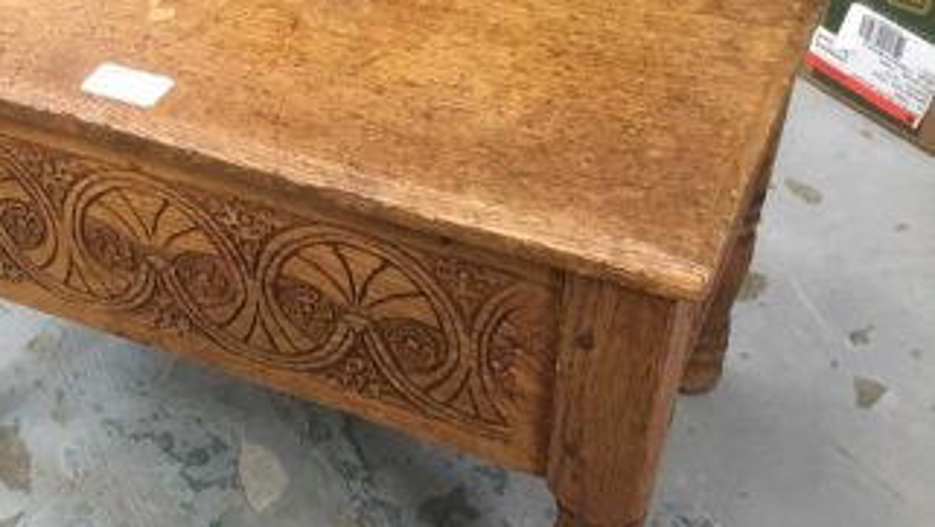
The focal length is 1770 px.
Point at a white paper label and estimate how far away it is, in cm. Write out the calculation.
Pixel: (126, 85)
Endpoints: (85, 80), (170, 88)
Size in the image = sqrt((170 - 85)**2 + (88 - 80)**2) = 85 px
True size ~ 5.0 cm
Depth = focal length * true size / size in the image = 1770 * 5.0 / 85 = 104.1 cm
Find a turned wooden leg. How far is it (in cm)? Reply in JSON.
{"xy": [604, 470], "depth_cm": 99.5}
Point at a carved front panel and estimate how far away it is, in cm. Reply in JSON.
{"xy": [214, 275], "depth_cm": 106.1}
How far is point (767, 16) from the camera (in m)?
1.039
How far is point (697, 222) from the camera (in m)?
0.917
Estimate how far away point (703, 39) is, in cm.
102.8
